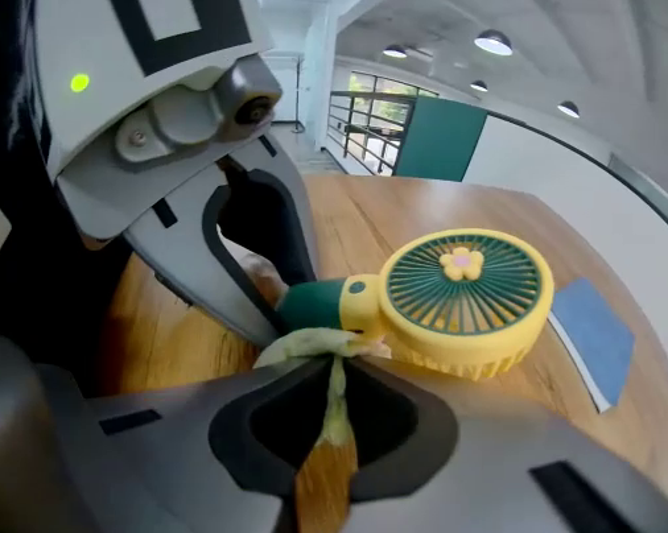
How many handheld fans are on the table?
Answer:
Just one
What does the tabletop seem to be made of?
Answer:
The tabletop seems to be made of wood.
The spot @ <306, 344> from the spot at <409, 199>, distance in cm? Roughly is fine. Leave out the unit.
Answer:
28
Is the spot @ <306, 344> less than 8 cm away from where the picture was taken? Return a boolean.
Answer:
False
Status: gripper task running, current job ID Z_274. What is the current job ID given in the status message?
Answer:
The current job ID is Z_274.
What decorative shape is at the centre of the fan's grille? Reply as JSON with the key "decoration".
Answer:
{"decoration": "flower"}
